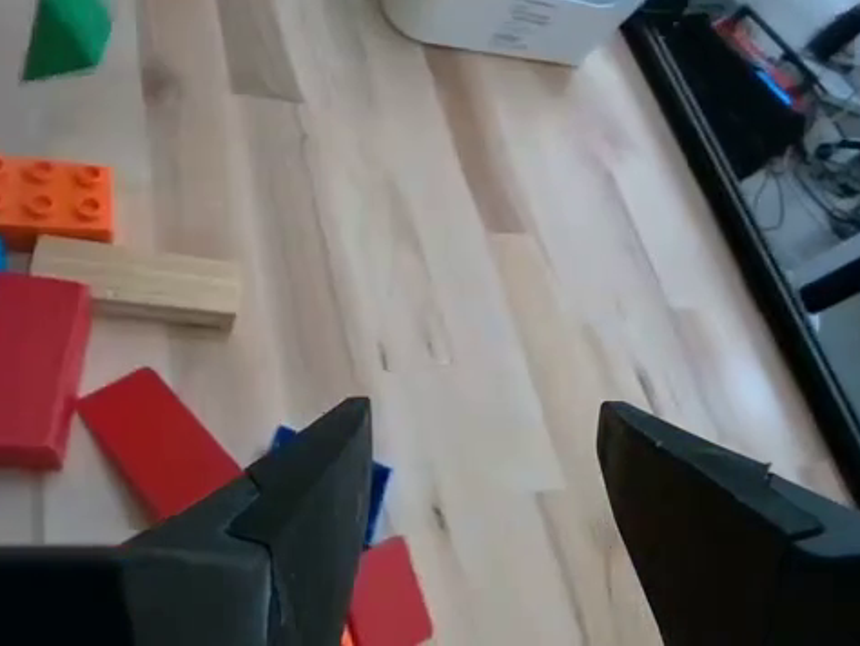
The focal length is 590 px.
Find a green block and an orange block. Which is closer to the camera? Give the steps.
Green block: at (73, 22), depth ≈ 19.7 cm
Orange block: at (20, 200), depth ≈ 22.0 cm
Comparison: 19.7 < 22.0
Closer to the camera: green block
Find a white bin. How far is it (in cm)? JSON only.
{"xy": [528, 26], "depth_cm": 40.9}
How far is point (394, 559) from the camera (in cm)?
22.0
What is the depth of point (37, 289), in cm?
20.0
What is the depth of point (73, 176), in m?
0.232
